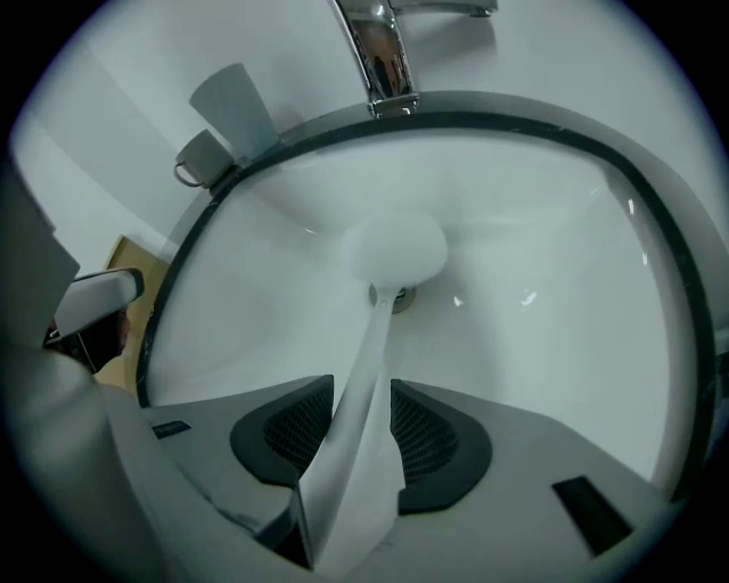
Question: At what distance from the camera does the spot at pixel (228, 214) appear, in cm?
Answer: 19.9 centimetres.

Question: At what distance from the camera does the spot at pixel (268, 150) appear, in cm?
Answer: 18.1 centimetres.

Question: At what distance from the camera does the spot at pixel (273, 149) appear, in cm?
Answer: 17.9 centimetres.

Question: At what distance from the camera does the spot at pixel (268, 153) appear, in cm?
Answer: 17.8 centimetres.

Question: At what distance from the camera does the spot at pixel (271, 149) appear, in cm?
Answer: 18.0 centimetres.

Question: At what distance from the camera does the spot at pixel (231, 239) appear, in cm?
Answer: 20.6 centimetres.

